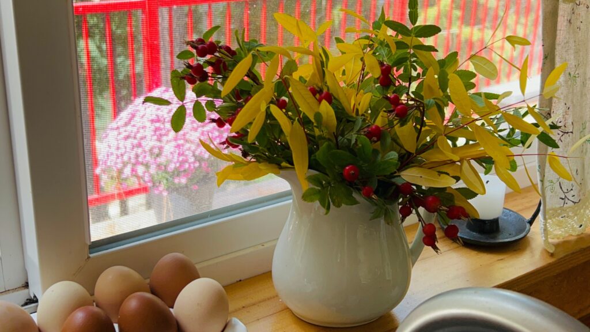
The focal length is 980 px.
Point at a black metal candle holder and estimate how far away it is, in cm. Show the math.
Pixel: (495, 228)
Opposite edges: (442, 228), (536, 218)
Size in pixels = √((536 - 442)² + (228 - 218)²) = 95 px
True size ≈ 10.9 cm
Distance from the camera = focal length · true size / size in pixels = 980 · 10.9 / 95 = 112.4 cm
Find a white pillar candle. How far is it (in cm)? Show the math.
Pixel: (490, 197)
Opposite edges: (485, 218), (496, 176)
Size in pixels = √((496 - 485)² + (218 - 176)²) = 43 px
True size ≈ 5.1 cm
Distance from the camera = focal length · true size / size in pixels = 980 · 5.1 / 43 = 116.2 cm
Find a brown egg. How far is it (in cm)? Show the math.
Pixel: (146, 314)
Opposite edges: (119, 310), (176, 319)
Size in pixels = √((176 - 119)² + (319 - 310)²) = 58 px
True size ≈ 4.7 cm
Distance from the camera = focal length · true size / size in pixels = 980 · 4.7 / 58 = 79.4 cm
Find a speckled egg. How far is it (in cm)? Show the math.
Pixel: (117, 289)
Opposite edges: (98, 306), (136, 271)
Size in pixels = √((136 - 98)² + (306 - 271)²) = 52 px
True size ≈ 4.5 cm
Distance from the camera = focal length · true size / size in pixels = 980 · 4.5 / 52 = 84.8 cm
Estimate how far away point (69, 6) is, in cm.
85.1
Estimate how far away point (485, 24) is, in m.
1.19
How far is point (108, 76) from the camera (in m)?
0.90
